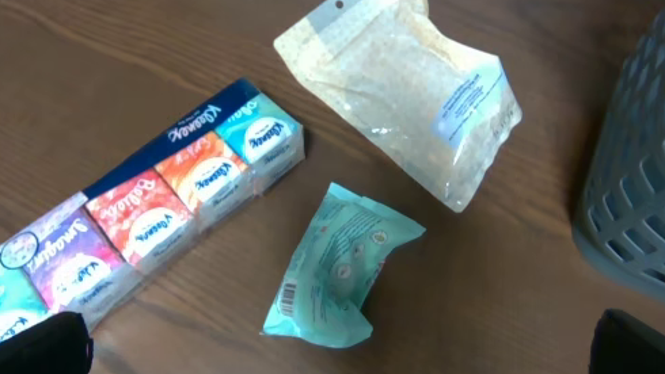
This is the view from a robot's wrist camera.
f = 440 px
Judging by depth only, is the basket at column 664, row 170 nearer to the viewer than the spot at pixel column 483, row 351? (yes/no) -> yes
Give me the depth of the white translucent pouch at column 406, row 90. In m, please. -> 0.399 m
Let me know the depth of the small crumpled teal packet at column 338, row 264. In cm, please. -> 31.6 cm
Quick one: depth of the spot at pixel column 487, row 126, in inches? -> 14.8 in
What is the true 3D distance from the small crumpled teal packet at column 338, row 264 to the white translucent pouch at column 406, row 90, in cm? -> 17.6 cm
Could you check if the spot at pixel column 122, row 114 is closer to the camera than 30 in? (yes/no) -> yes
